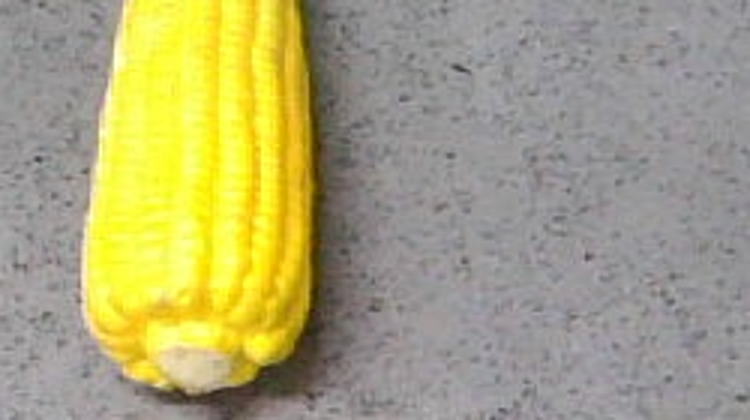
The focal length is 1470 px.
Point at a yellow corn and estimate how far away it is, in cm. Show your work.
Position in the image: (196, 256)
Opposite edges: (100, 121), (310, 121)
Size in pixels = 310 - 100 = 210 px
Real size ≈ 4.9 cm
Distance from the camera = focal length * real size / size in pixels = 1470 * 4.9 / 210 = 34.3 cm
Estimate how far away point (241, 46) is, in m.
0.353
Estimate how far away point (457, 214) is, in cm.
37.7
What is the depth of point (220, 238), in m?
0.316
